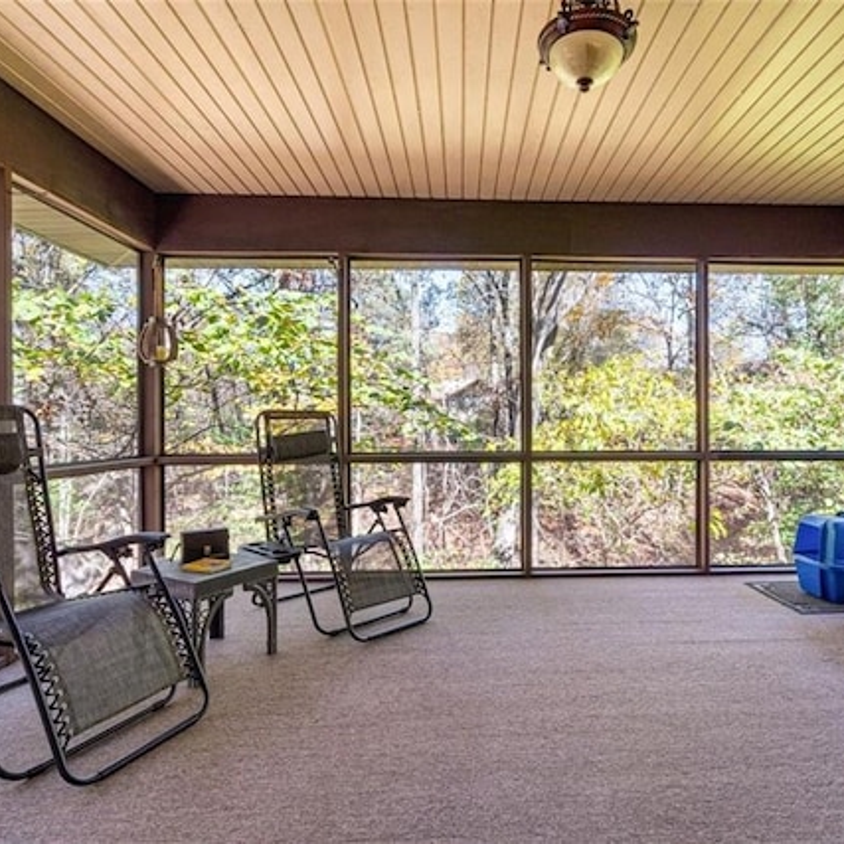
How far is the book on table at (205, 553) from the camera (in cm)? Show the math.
Edge pixels: (180, 551), (230, 551)
Physical size ≈ 23.9 cm
Size in the image = 230 − 180 = 50 px
Focal length ≈ 610 px
Distance from the camera = focal length × physical size / size in the image = 610 × 23.9 / 50 = 291.6 cm
